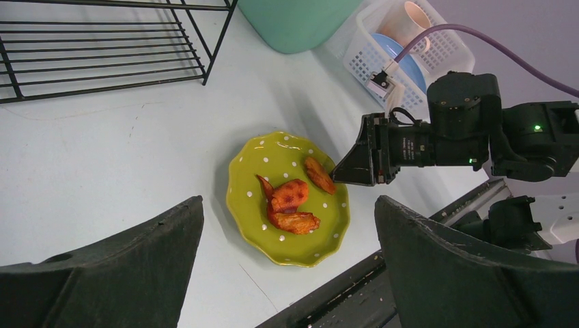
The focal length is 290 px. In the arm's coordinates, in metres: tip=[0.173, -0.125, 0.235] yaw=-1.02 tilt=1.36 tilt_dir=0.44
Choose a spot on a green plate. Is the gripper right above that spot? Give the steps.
Green plate: at (272, 156)
Where the gripper would land: (195, 263)
Error right in the picture: about 0.088 m
Error up in the picture: about 0.156 m
Picture right, in the arm's axes = (cos(yaw), sin(yaw)) = (cos(-1.02), sin(-1.02)) = (0.523, -0.852)
Picture up, in the arm's axes = (-sin(yaw), cos(yaw)) = (0.852, 0.523)
Move = error right * picture right + error up * picture up = 0.088 * (0.523, -0.852) + 0.156 * (0.852, 0.523) = (0.179, 0.007) m
New position = tip + move = (0.173, -0.125) + (0.179, 0.007) = (0.352, -0.118) m
Length of the move = sqrt(0.179^2 + 0.007^2) = 0.179 m
Lined up (within 0.02 m)? 0.179 >= 0.02, so no
